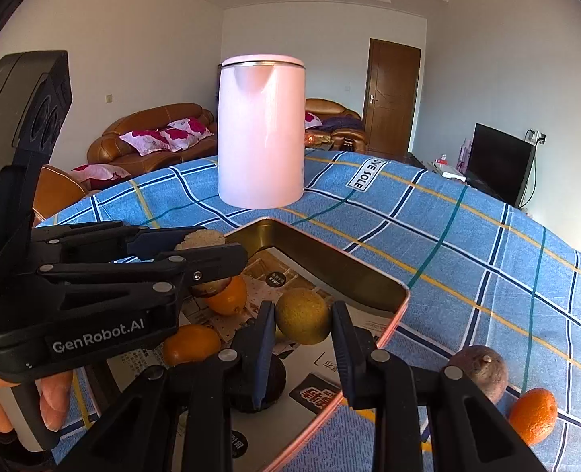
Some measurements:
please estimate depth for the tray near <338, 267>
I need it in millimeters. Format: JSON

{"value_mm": 199}

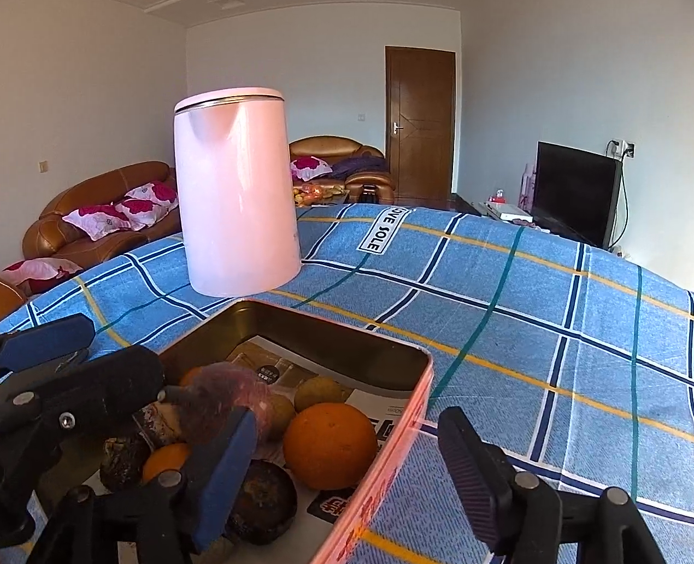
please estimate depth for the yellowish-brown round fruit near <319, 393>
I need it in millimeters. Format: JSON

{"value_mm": 184}

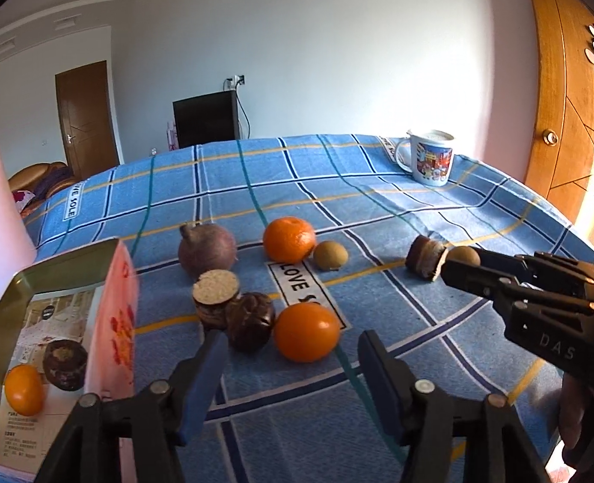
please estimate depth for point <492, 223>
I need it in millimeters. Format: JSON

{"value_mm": 322}

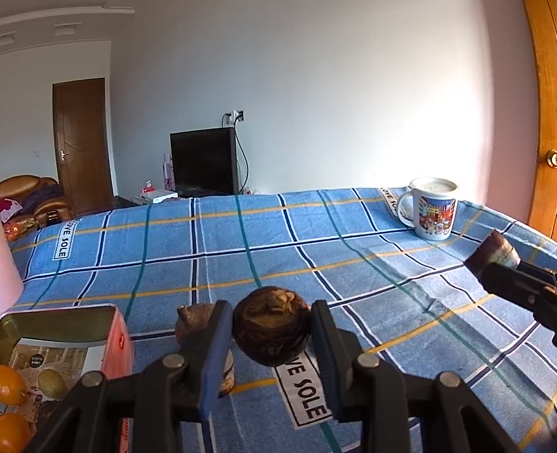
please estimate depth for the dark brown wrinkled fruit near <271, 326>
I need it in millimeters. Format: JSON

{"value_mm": 112}

